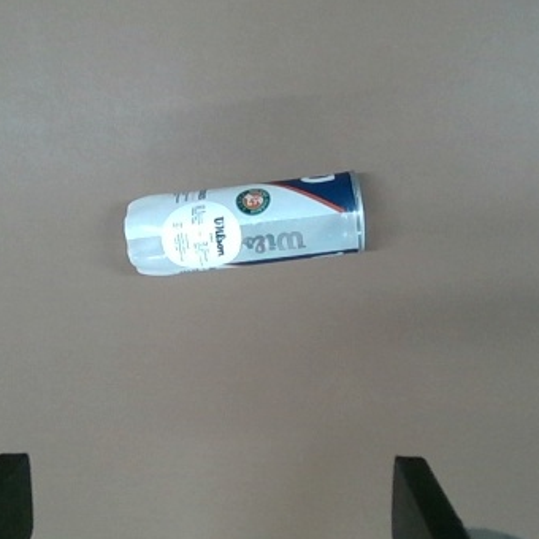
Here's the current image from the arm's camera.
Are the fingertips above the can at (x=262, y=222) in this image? No.
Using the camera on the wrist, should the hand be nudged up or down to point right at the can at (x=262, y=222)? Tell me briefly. That's a move up.
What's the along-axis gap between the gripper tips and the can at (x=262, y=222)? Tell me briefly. The can at (x=262, y=222): 37.6cm.
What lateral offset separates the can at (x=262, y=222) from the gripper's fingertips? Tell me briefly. Looks like 2.0cm to the right.
